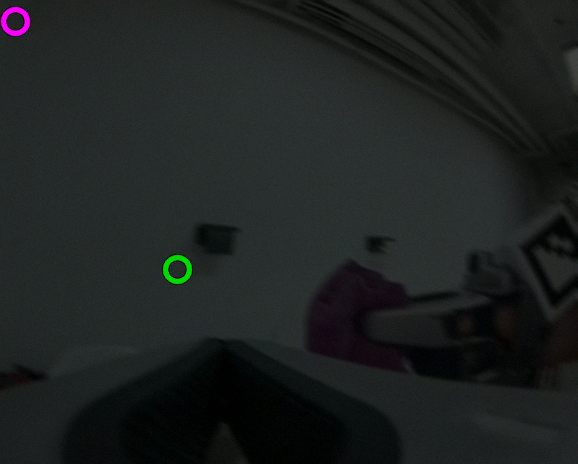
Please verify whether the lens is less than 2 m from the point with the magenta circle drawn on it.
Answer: yes
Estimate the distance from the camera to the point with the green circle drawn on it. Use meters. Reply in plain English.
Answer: That's 1.235 m.
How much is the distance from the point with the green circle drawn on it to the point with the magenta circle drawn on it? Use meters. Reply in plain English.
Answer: I'd say 1.463 m.
